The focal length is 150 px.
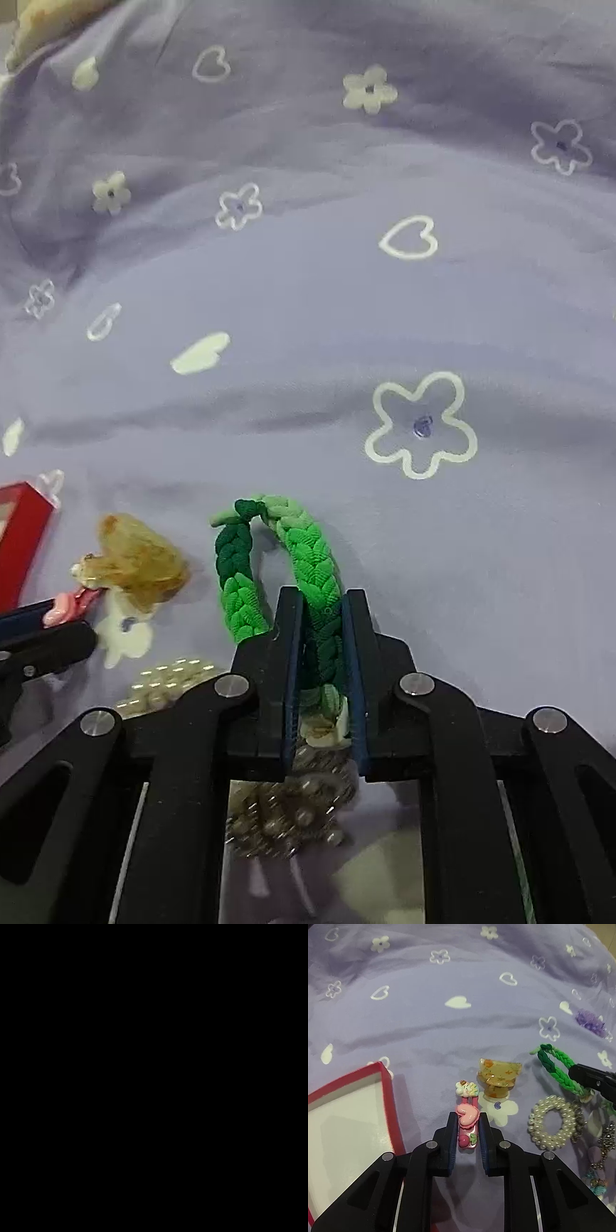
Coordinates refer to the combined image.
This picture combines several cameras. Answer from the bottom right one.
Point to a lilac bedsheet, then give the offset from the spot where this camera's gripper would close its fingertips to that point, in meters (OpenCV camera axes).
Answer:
[450, 1031], offset (-0.019, -0.095, 0.046)

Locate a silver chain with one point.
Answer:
[605,1139]

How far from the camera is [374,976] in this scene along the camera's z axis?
205 millimetres

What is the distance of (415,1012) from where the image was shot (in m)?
0.186

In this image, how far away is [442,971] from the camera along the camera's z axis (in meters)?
0.222

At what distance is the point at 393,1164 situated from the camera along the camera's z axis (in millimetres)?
60

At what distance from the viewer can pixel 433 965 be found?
22.5 cm

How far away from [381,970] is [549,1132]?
0.388 m

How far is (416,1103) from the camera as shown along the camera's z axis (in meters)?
0.142

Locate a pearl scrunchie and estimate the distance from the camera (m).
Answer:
(551,1123), 0.129 m

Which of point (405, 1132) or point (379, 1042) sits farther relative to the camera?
point (379, 1042)

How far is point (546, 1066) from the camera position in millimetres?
135

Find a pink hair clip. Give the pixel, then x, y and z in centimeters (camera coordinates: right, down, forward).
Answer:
(467, 1123), at (0.4, 3.6, 11.2)

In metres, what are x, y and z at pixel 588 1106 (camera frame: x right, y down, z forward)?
(0.167, 0.038, 0.138)

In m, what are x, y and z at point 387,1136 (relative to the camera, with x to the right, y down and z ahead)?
(-0.075, 0.058, 0.125)

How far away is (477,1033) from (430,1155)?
0.478ft

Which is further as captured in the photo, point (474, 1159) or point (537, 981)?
point (537, 981)

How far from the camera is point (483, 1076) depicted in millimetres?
138

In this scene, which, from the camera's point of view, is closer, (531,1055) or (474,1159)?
(474,1159)

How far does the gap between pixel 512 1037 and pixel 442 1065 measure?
9.6cm

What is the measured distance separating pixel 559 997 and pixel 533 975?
0.081 metres
